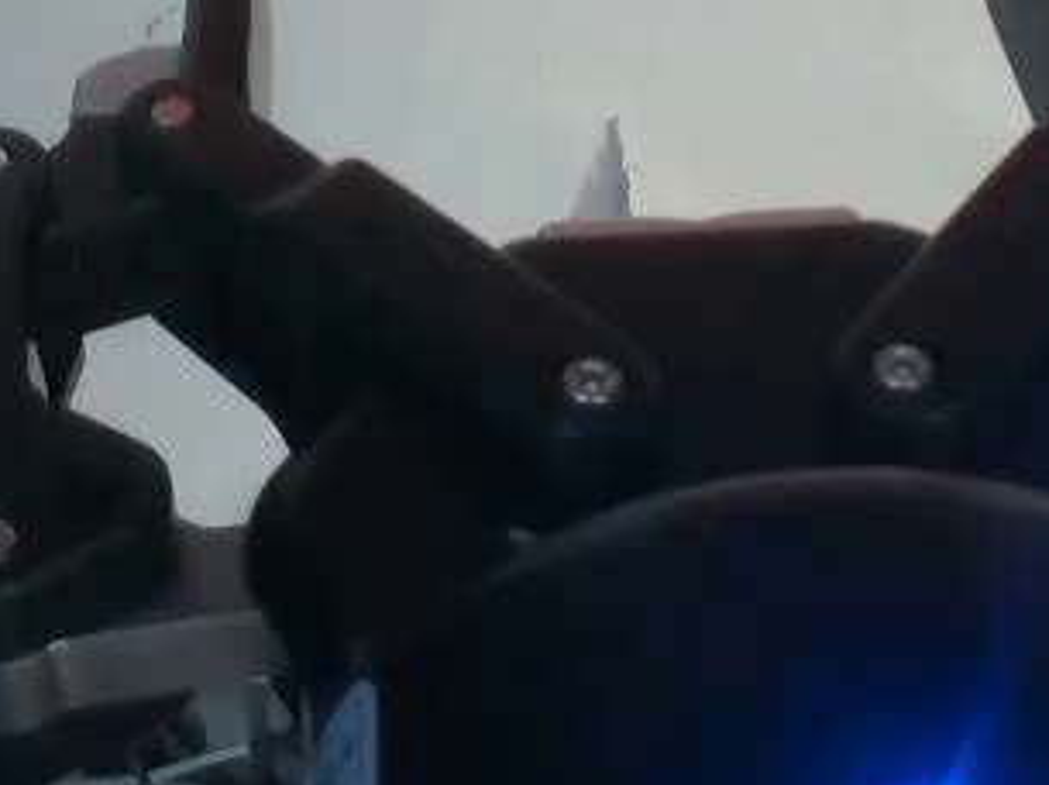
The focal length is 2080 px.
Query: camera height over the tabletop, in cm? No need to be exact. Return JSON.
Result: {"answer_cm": 54}
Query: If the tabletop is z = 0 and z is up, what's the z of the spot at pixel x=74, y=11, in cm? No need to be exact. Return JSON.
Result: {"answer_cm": 0}
